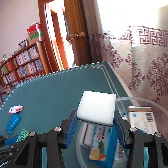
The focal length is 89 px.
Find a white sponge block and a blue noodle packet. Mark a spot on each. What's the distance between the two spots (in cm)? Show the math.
White sponge block: pixel (97, 108), depth ≈ 11.2 cm
Blue noodle packet: pixel (102, 144), depth ≈ 12.0 cm
Offset in the image plane ≈ 6.2 cm
Depth offset = 12.0 − 11.2 = 0.8 cm
Straight-line distance = √(offset in the image plane² + depth offset²) = √(6.2² + 0.8²) = 6.3 cm
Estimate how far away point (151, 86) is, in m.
0.260
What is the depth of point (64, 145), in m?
0.062
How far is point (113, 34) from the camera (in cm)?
35.4
